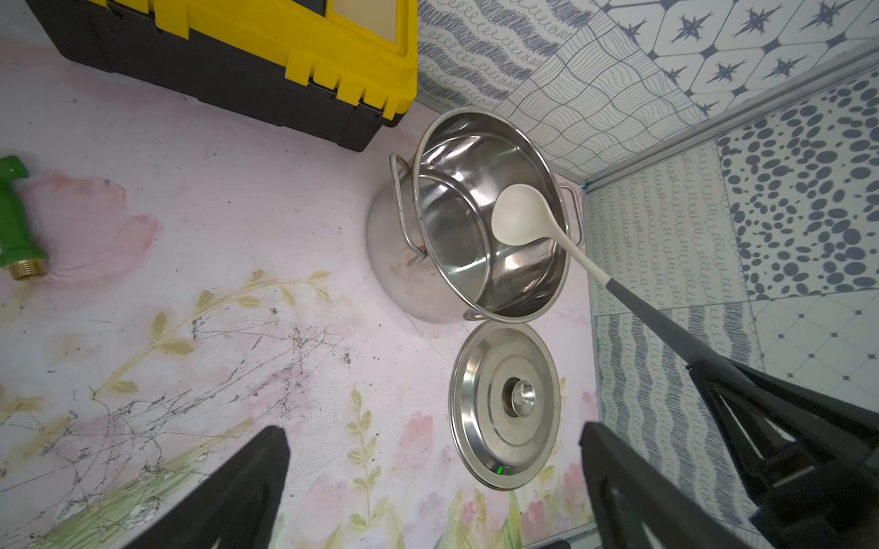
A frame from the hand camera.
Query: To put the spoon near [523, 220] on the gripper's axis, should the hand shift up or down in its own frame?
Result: down
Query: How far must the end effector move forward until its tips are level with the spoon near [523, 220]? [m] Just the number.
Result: 0.304
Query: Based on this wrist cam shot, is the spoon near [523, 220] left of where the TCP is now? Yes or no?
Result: No.
